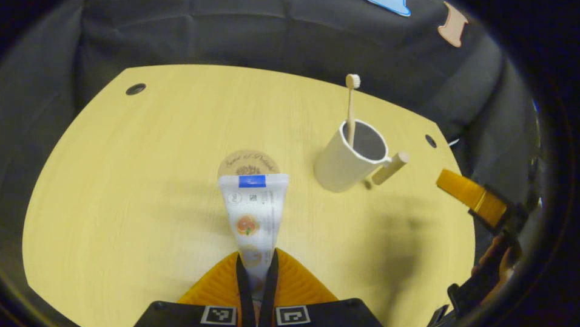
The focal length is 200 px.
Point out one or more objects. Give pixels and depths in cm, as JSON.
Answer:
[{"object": "desktop", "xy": [123, 205], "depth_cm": 23.0}]

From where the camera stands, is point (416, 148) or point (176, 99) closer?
point (176, 99)

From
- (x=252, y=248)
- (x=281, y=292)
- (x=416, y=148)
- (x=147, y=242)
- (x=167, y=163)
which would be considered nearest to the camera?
(x=281, y=292)

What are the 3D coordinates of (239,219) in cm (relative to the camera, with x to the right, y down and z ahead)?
(-2.7, 3.6, 10.1)

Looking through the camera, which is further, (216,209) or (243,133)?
(243,133)

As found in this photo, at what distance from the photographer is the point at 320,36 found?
1.738 feet

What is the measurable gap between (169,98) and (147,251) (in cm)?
41.5

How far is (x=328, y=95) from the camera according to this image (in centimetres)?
56.9

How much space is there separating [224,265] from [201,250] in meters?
0.176

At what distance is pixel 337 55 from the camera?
585mm

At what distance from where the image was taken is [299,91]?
53.9cm

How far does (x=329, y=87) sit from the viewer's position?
60.2cm

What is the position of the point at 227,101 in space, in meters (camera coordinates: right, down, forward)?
(-0.150, -0.179, 0.440)

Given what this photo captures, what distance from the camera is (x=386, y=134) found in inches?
20.76

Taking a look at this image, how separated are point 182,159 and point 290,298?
0.326 meters

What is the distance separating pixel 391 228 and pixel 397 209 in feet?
0.180

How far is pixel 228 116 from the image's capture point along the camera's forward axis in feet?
1.348

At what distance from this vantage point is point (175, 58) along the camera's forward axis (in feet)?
1.831
